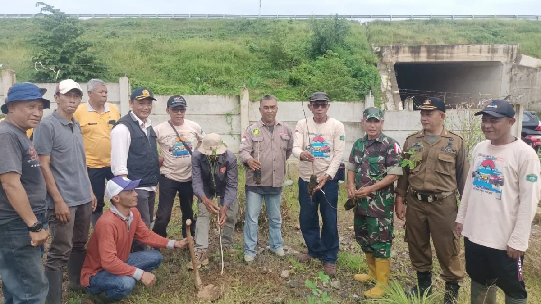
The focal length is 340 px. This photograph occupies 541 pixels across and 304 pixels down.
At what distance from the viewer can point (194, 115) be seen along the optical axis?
743 centimetres

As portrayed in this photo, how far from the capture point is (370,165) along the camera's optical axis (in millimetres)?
3285

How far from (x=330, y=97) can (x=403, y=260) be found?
6.76 metres

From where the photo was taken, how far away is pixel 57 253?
2.88 metres

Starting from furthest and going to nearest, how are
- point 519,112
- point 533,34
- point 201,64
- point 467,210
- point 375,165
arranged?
point 533,34
point 201,64
point 519,112
point 375,165
point 467,210

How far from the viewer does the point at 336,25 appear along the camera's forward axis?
15.6 m

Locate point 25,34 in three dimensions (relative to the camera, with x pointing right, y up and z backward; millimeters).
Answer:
(-14627, 7024, -20547)

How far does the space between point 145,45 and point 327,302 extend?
55.3ft

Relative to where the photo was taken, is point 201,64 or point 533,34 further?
point 533,34

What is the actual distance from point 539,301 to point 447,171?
1.46 meters

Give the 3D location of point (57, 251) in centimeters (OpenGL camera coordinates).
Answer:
(-178, -83, -287)

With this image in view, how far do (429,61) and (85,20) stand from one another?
25.7 m

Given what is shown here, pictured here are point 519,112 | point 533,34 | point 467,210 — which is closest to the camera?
point 467,210

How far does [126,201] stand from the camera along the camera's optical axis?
3006 millimetres

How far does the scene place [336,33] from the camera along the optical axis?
15586 mm

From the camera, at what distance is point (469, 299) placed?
299cm

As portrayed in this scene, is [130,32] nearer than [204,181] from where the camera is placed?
No

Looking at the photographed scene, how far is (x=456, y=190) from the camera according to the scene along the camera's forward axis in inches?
120

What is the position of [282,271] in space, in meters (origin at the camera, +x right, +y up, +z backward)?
(0.13, -1.30, -3.72)

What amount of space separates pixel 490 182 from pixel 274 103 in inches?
84.5

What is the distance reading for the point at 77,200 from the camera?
9.72 ft

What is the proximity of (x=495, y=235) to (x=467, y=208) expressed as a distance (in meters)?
0.29

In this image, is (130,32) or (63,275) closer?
(63,275)
